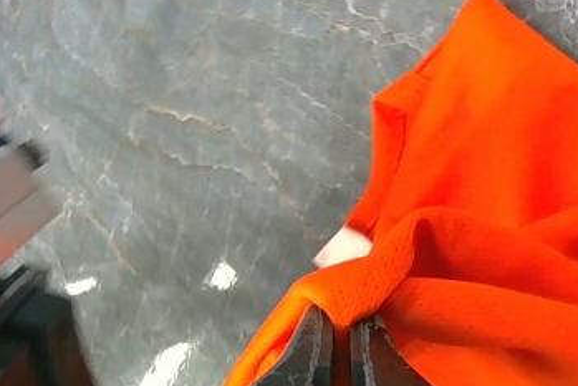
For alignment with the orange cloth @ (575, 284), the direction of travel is right.
